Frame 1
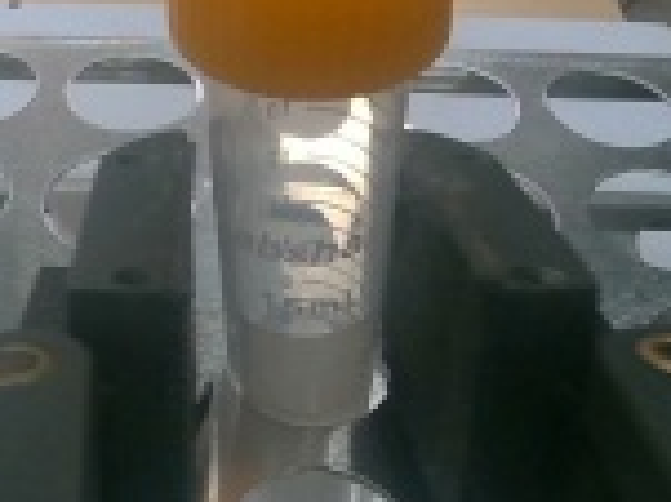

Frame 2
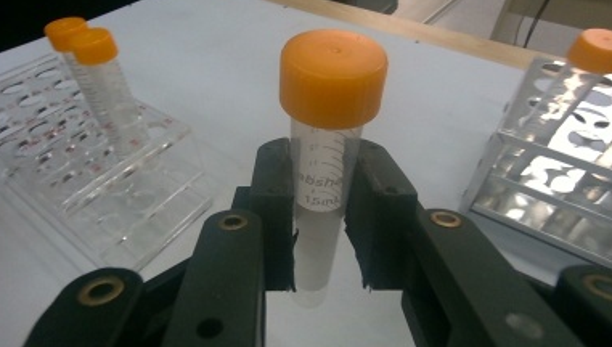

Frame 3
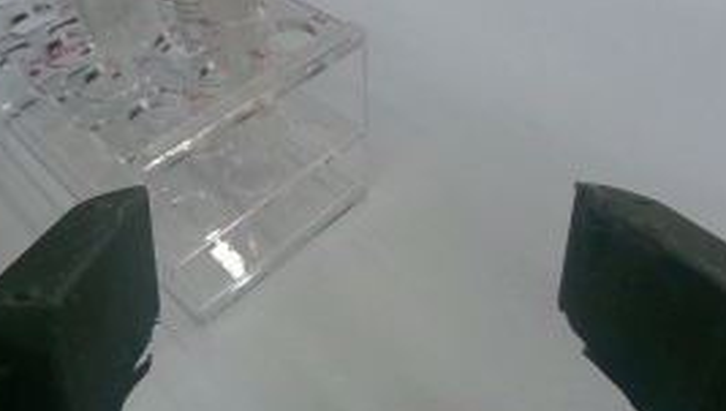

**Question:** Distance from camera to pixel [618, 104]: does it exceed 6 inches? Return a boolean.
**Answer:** true

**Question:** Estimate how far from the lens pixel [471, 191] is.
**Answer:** Looks like 9.1 inches.

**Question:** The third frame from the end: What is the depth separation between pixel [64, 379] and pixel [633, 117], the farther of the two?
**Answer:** It's 3.3 inches farther away.

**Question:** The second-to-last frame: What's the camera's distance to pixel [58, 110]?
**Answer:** 8.5 inches from the camera.

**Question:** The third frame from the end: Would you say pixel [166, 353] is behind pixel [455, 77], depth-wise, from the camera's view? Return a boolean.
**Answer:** false

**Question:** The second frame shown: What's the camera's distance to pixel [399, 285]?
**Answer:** Pixel [399, 285] sits about 3.4 inches away.

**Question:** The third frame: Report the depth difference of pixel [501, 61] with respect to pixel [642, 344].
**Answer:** That's about 7.7 inches.

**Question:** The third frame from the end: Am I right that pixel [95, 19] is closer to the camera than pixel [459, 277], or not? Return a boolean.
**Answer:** false

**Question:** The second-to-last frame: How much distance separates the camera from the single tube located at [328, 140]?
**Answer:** It's 2.6 inches away.

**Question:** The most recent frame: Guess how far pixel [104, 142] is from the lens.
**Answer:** Its depth is about 5.8 inches.

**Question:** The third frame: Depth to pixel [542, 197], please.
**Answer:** 9.0 inches, roughly.

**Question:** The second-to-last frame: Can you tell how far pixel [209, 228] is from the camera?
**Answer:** Looks like 2.7 inches.

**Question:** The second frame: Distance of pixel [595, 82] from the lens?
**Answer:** Depth: 6.4 inches.

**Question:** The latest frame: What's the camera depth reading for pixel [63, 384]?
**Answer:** Roughly 2.6 inches.

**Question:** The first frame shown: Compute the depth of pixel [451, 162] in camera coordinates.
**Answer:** It's roughly 3.6 inches from the lens.

